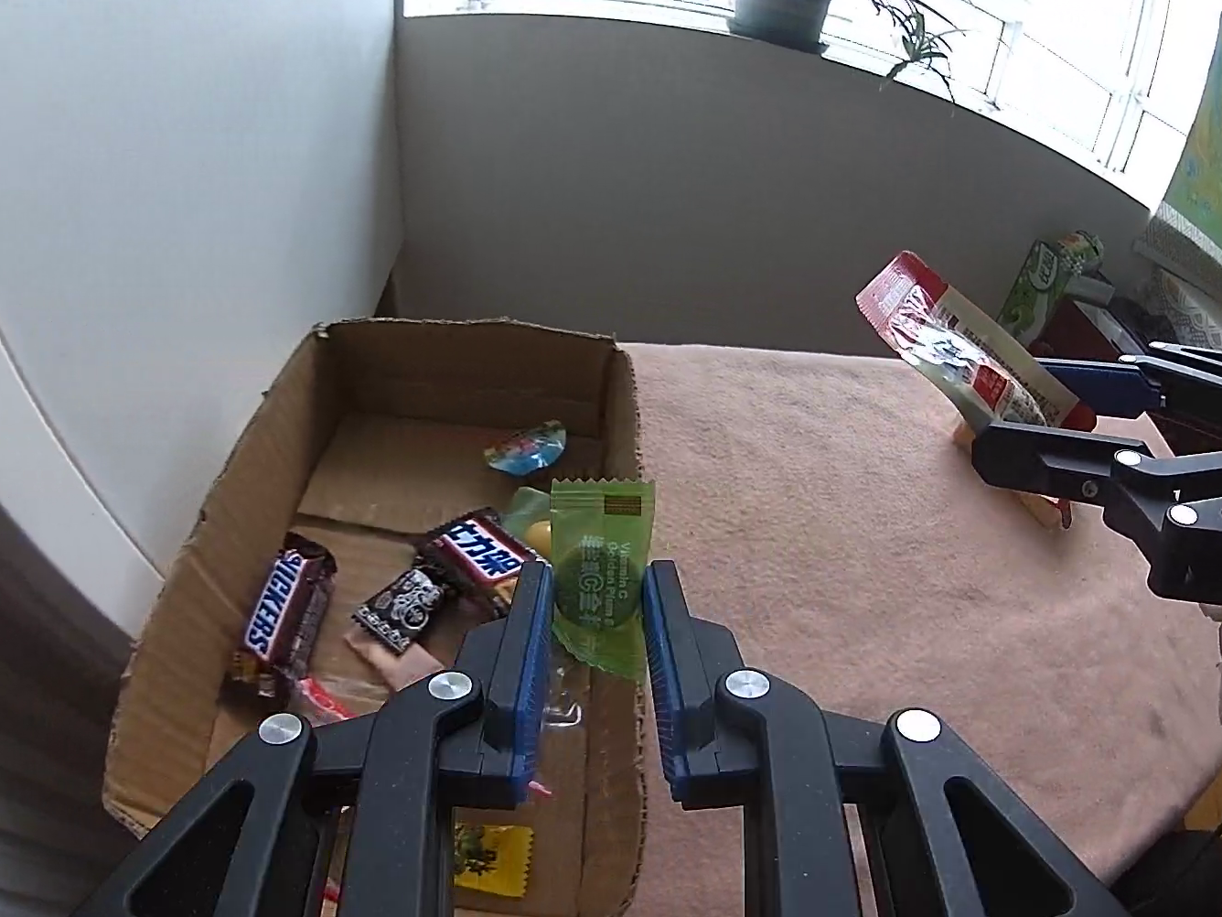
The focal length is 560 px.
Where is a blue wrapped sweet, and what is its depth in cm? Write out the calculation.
Pixel: (527, 452)
Opposite edges: (491, 468), (566, 435)
Apparent size = sqrt((566 - 491)^2 + (468 - 435)^2) = 82 px
Actual size: about 4.1 cm
Depth = focal length * actual size / apparent size = 560 * 4.1 / 82 = 28.0 cm
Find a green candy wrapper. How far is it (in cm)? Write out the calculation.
Pixel: (600, 566)
Opposite edges: (597, 668), (603, 480)
Apparent size = sqrt((603 - 597)^2 + (668 - 480)^2) = 188 px
Actual size: about 4.1 cm
Depth = focal length * actual size / apparent size = 560 * 4.1 / 188 = 12.2 cm
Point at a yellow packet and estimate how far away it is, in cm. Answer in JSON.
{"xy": [495, 859], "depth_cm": 15.4}
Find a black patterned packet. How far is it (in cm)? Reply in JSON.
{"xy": [403, 603], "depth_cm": 22.1}
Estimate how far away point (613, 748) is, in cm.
16.5
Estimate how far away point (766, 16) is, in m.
0.576
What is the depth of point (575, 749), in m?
0.193
